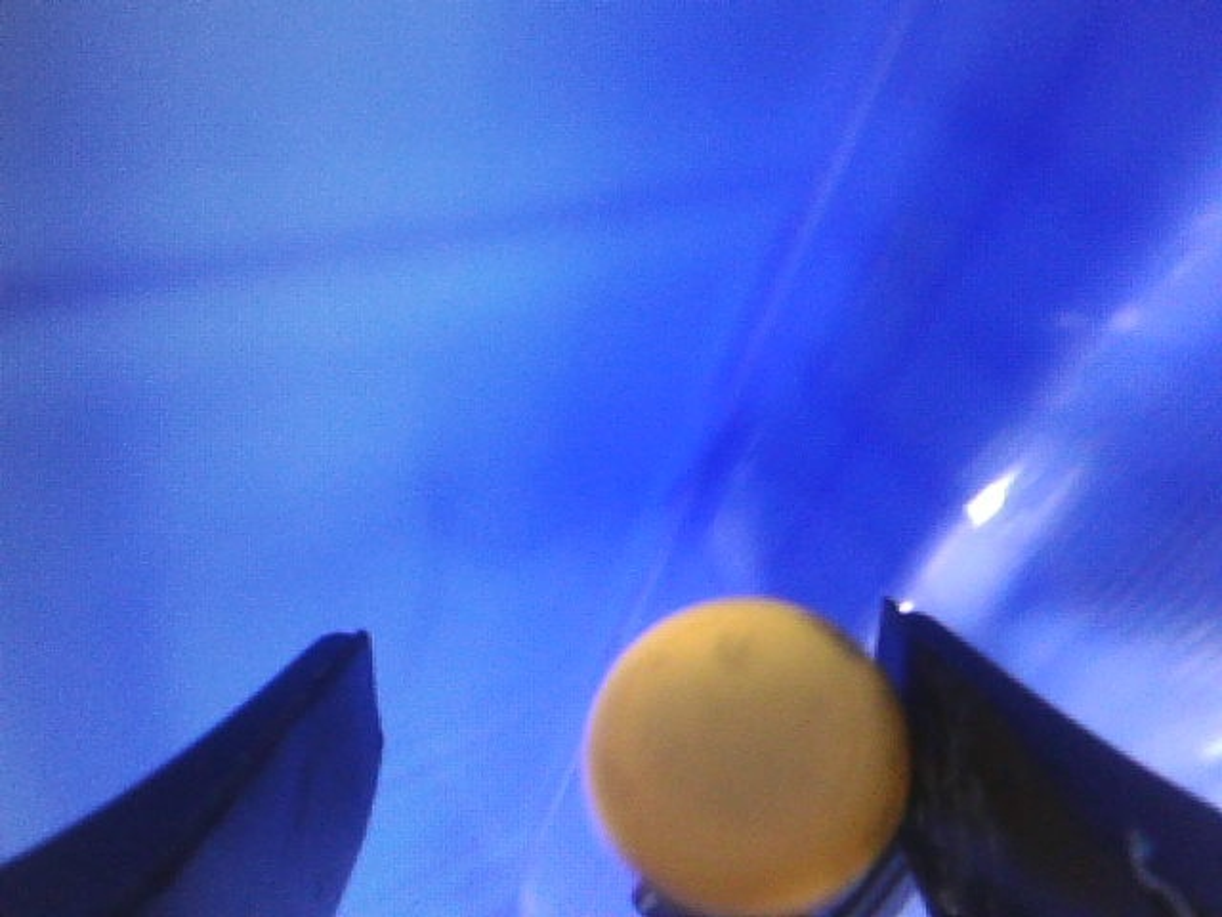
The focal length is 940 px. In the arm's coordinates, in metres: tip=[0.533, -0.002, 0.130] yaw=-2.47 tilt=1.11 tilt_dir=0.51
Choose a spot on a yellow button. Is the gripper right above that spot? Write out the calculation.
Yellow button: pixel (743, 753)
Where the gripper would land: (629, 694)
Error right in the image ≈ 0.018 m
Error up in the image ≈ 0.001 m
Image right, in the arm's axes = (cos(yaw), sin(yaw)) = (cos(-2.47), sin(-2.47)) = (-0.783, -0.622)
Image up, in the arm's axes = (-sin(yaw), cos(yaw)) = (0.622, -0.783)
Move = error right × image right + error up × image up = 0.018 × (-0.783, -0.622) + 0.001 × (0.622, -0.783) = (-0.013, -0.012) m
Target = tip + move = (0.533, -0.002) + (-0.013, -0.012) = (0.520, -0.014) m
Distance to move = √((-0.013)² + (-0.012)²) = 0.018 m
Lined up (within 0.02 m)? 0.018 < 0.02, so yes
